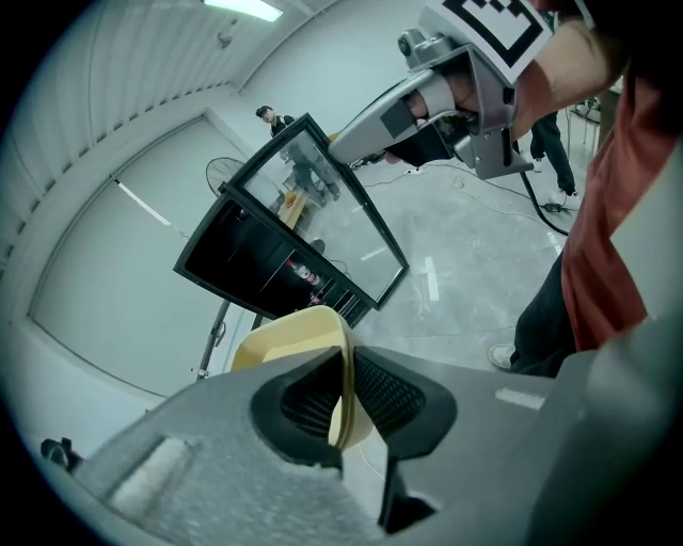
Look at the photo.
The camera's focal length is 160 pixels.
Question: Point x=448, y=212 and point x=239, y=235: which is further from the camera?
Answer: point x=448, y=212

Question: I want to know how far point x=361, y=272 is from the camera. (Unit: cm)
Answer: 88.8 centimeters

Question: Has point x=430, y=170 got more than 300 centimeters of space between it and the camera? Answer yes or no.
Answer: no

